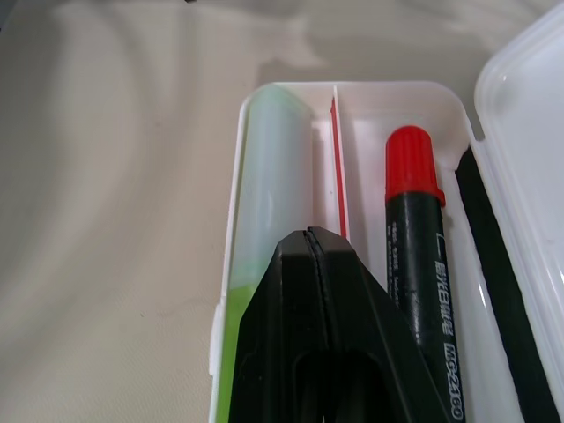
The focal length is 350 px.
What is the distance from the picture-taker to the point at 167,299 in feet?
0.36

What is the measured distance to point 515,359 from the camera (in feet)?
0.32

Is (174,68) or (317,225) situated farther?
(174,68)

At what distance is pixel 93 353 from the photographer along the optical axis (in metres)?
0.10

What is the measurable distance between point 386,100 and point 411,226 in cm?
5.6

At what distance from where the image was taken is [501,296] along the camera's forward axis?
0.10 metres

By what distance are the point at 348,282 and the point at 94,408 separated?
0.274 ft

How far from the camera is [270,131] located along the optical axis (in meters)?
0.12

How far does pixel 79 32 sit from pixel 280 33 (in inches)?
4.38

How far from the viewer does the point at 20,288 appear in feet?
0.39

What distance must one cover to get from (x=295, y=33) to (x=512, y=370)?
168mm

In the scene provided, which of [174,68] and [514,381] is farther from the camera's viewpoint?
[174,68]

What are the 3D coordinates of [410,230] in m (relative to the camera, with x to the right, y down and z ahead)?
(0.039, 0.006, 0.102)

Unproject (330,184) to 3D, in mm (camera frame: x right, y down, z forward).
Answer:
(19, -10, 125)

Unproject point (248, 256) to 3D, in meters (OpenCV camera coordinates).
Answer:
(-0.008, 0.013, 0.099)

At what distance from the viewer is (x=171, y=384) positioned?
0.10 metres

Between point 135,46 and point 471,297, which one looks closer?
point 471,297

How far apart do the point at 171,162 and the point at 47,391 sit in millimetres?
86

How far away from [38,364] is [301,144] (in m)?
0.11

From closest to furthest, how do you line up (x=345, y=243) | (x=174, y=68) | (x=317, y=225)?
(x=345, y=243), (x=317, y=225), (x=174, y=68)

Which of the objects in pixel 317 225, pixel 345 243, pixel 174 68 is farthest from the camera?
pixel 174 68

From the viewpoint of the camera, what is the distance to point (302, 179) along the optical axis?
0.380ft

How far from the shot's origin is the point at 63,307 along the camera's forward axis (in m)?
0.11
